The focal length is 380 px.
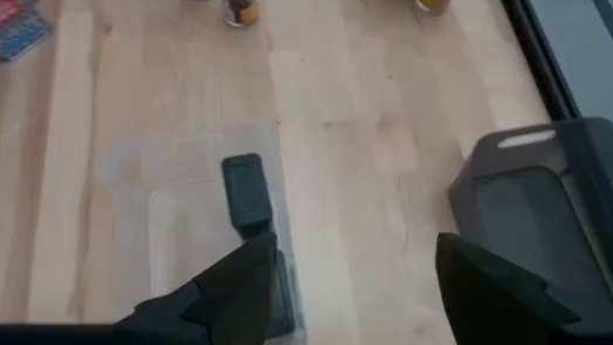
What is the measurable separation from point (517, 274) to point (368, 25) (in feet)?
1.424

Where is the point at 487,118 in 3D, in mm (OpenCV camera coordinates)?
(200, -59, 412)

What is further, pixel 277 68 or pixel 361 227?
pixel 277 68

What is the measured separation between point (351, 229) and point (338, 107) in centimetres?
13.5

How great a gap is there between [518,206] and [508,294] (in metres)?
0.350

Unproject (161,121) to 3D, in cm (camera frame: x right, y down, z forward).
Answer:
(-15.1, -5.3, 40.5)

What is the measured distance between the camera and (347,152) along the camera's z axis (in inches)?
15.52

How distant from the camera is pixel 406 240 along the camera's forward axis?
0.359 metres

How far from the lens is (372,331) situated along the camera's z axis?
1.077 ft

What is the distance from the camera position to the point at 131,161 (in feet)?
1.271

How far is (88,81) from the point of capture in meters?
0.423

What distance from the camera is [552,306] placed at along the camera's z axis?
0.061 m

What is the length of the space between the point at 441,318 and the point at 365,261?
0.274 feet

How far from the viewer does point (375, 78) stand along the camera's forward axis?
430 mm

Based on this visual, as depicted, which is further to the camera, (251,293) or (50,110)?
(50,110)

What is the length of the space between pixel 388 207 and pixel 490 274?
11.80 inches

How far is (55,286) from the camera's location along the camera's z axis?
1.117 ft

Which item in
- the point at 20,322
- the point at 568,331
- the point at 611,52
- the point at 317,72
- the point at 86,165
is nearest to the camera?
the point at 568,331

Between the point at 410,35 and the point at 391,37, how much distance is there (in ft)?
0.076

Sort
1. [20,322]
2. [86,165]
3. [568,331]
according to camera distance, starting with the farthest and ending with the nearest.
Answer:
[86,165]
[20,322]
[568,331]

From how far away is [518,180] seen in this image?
38.2 cm

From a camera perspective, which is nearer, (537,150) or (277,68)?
(537,150)

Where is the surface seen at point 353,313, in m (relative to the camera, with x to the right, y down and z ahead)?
(0.042, 0.126, 0.334)
